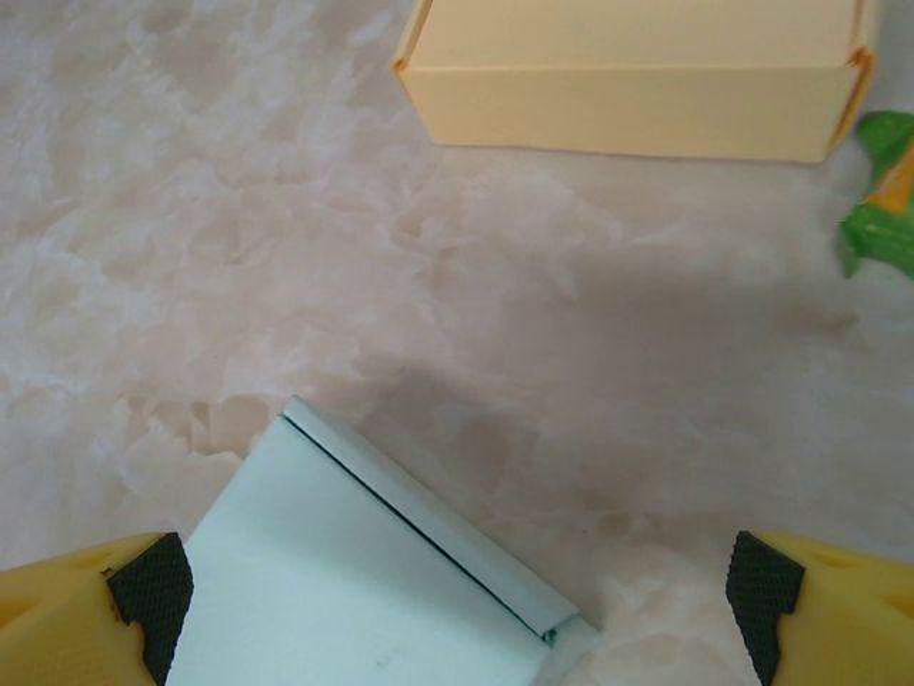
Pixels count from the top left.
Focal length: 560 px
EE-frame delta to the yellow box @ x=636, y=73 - 5.6 cm to the right / 7.4 cm up / 12.6 cm forward
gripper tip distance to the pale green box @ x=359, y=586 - 6.4 cm
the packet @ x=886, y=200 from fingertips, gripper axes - 12.2 cm to the right / 4.1 cm up / 9.2 cm forward
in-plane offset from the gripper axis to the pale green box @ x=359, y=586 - 2.6 cm to the left / 4.6 cm down
